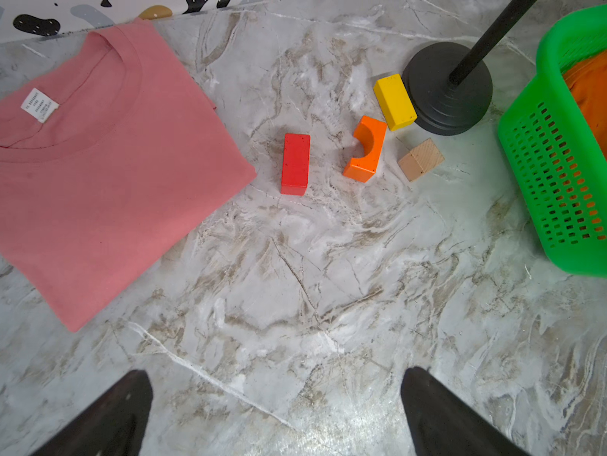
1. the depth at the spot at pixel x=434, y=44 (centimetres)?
35.1 cm
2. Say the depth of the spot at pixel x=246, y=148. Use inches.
12.1 in
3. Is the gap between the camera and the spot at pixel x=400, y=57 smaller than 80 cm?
yep
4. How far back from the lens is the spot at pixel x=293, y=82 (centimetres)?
33.0 cm
